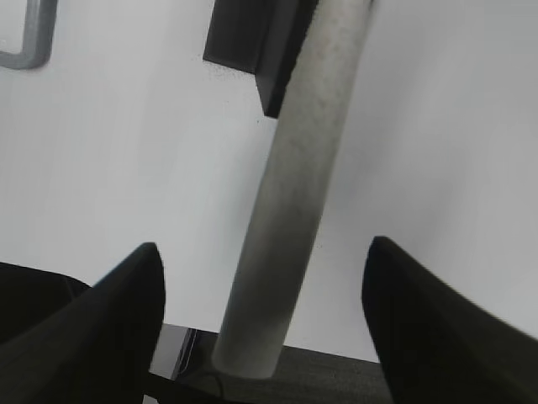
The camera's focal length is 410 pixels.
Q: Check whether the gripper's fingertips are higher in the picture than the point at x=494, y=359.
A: yes
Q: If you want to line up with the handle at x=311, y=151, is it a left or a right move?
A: right
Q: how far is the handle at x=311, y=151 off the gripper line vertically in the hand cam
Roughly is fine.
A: 4 cm up
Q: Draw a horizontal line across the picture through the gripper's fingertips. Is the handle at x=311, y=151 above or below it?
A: above
